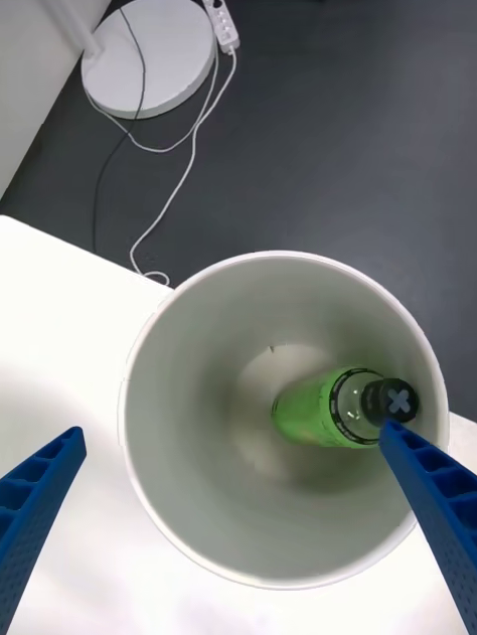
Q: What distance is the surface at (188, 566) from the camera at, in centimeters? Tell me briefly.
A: Along the camera's viewing axis, the surface at (188, 566) is 44.6 cm out.
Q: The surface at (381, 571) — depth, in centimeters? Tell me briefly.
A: The distance from the camera to the surface at (381, 571) is 40.8 cm.
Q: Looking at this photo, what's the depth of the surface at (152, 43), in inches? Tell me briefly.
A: In camera coordinates, the surface at (152, 43) has a depth of 62.3 in.
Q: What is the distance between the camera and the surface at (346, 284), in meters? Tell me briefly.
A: Measured from the camera, the surface at (346, 284) is 0.271 m away.
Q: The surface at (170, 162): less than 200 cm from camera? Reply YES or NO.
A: YES
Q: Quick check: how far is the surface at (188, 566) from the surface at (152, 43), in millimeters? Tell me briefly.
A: The Euclidean distance from the surface at (188, 566) to the surface at (152, 43) measures 1818 mm.
